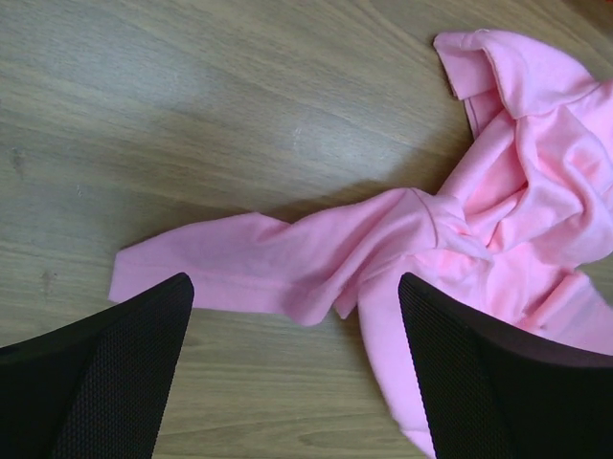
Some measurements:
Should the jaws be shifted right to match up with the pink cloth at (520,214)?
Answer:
Yes
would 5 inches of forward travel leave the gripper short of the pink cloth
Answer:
No
